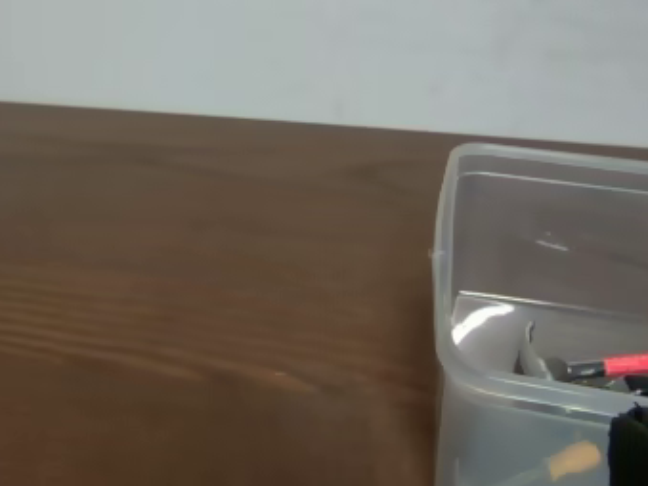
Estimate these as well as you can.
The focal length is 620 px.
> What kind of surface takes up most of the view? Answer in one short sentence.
It is a brown surface with a wood-grain look.
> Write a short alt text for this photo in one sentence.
A clear plastic bin with a few items inside sits on a brown wood-grain surface near a pale wall.
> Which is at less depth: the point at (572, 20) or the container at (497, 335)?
The container at (497, 335)
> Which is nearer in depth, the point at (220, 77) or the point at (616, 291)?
The point at (616, 291)
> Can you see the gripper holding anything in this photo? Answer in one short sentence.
No, nothing can be seen held in a gripper.
